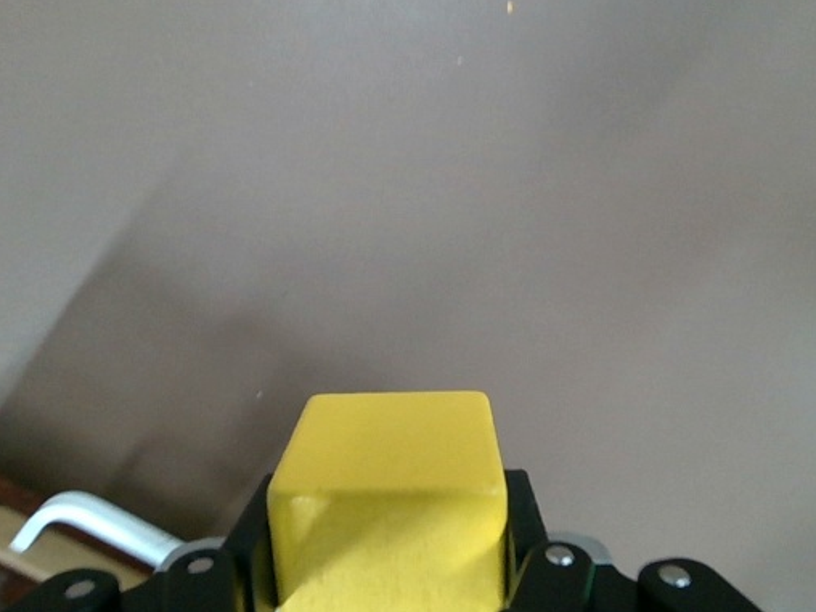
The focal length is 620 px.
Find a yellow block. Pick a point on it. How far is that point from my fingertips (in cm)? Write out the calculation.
Where the fingertips would meet: at (395, 501), depth ≈ 16.4 cm
Yellow block: at (387, 493), depth ≈ 13.0 cm
Ahead = object depth - fingertip depth = 13.0 - 16.4 = -3.4 cm
Right of the fingertips ≈ 0.1 cm
Down from the fingertips ≈ -1.4 cm
Total distance = √(ahead² + right² + down²) = √((-3.4)² + 0.1² + (-1.4)²) = 3.7 cm
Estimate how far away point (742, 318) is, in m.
0.466
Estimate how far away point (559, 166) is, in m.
0.422
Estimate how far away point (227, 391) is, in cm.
43.3
